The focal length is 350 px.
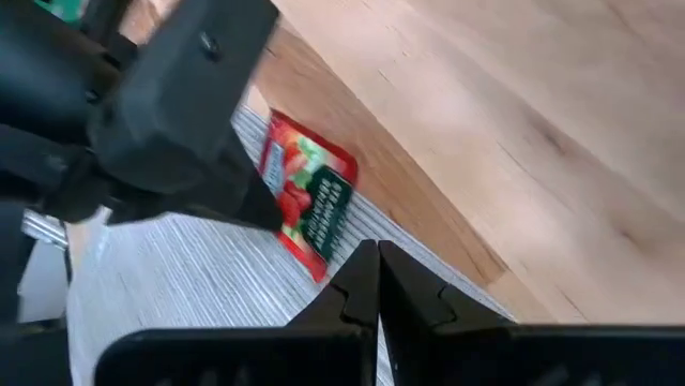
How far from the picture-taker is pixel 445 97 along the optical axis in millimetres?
146

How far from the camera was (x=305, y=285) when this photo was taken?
0.185 meters

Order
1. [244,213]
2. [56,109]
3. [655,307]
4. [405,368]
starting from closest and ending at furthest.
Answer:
[405,368] < [655,307] < [56,109] < [244,213]

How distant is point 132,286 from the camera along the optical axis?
1.030ft

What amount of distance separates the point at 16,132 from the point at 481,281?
0.173 meters

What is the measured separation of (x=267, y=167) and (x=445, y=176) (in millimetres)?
114

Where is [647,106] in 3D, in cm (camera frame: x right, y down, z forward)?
(9.2, -2.6, 10.4)

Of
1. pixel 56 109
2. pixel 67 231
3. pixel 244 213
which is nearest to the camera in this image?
pixel 56 109

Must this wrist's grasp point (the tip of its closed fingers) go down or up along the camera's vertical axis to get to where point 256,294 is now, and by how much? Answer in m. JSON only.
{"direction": "down", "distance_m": 0.042}

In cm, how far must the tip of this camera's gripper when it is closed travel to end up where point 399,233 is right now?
4.6

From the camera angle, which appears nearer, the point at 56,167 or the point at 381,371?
the point at 56,167

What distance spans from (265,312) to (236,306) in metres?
0.030

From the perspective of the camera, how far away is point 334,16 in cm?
19.5

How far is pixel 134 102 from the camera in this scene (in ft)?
0.293

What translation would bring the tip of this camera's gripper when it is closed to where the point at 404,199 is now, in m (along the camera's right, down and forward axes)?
(0.016, -0.016, 0.044)

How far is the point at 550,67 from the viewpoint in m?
0.123

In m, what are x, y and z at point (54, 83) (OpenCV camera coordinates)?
(-0.102, -0.039, 0.121)

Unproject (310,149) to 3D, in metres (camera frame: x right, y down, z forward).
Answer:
(-0.018, -0.024, 0.192)

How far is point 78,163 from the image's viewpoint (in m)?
0.129

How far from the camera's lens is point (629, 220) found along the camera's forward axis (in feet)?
0.339

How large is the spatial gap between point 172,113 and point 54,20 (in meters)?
0.087

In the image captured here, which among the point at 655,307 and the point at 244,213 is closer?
the point at 655,307

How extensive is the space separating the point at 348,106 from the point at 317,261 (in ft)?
0.268

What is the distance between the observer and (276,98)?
0.219 metres

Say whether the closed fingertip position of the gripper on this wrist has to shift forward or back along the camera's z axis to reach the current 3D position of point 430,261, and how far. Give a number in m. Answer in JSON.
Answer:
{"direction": "forward", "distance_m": 0.033}

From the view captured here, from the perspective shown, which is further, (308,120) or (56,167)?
(308,120)

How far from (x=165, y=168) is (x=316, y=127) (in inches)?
4.18
